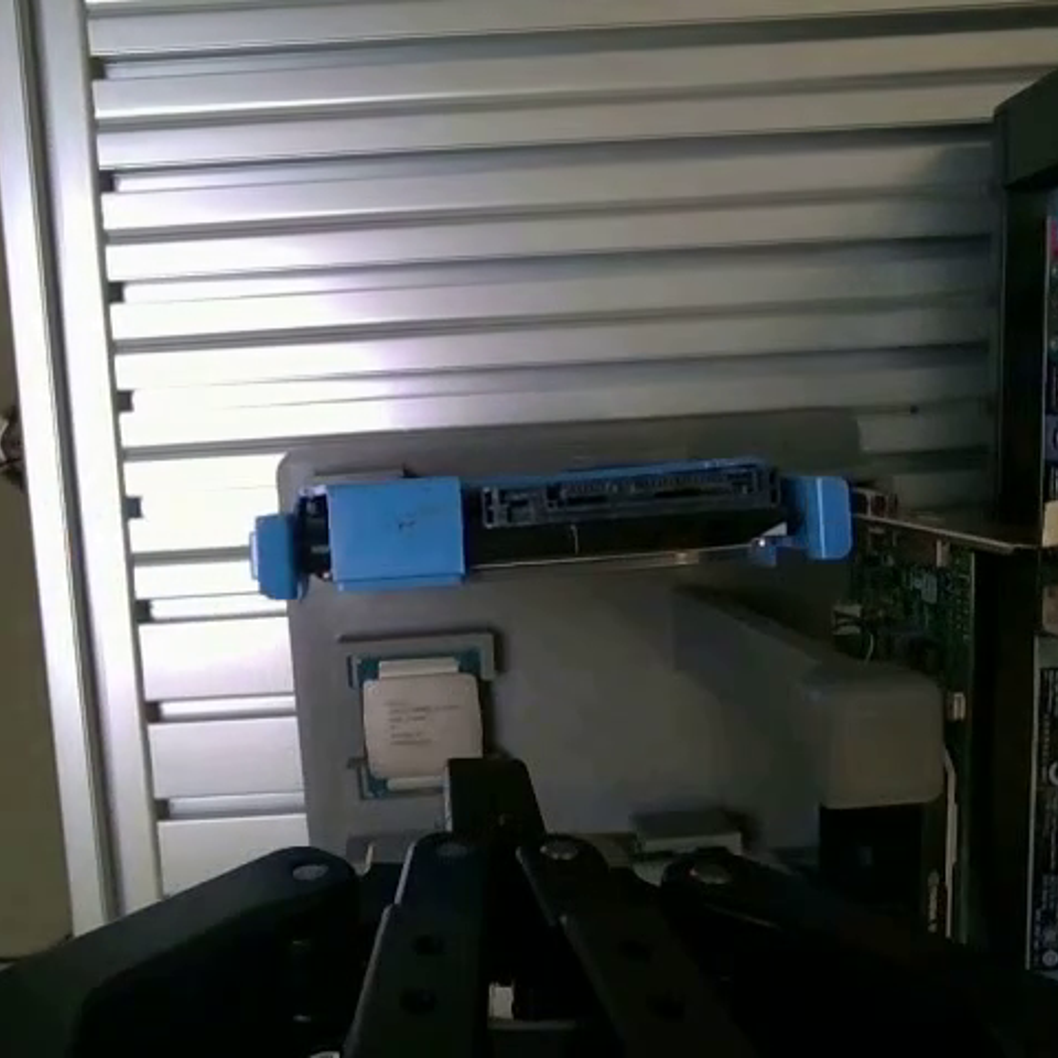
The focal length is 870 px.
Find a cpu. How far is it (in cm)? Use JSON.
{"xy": [424, 721], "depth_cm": 30.8}
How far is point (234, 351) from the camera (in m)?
0.317
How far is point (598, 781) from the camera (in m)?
0.327
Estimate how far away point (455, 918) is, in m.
0.091
